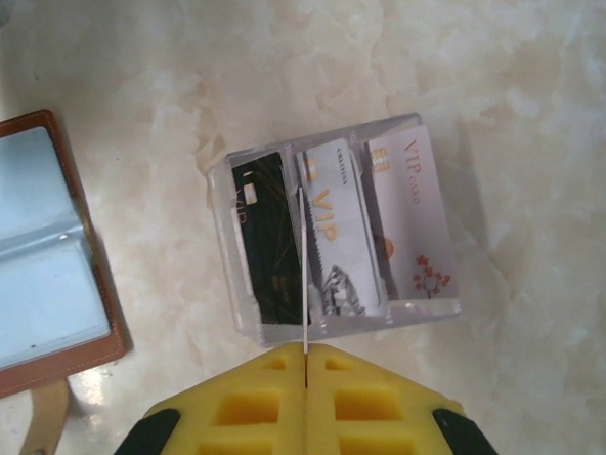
**Question:** Operator check: the thin credit card @ (262,209) left or right of TCP?
**Answer:** Left.

**Question:** Which way should the end effector shift to line up with the card holder @ (49,321), left or right?
**Answer:** Left.

**Question:** What distance separates the card holder @ (49,321) from the camera in inches?
**Answer:** Approx. 9.2 in.

**Question:** How far is the thin credit card @ (262,209) beyond where the jaws currently end, along the gripper axis in inches?
**Answer:** Approx. 5.2 in.

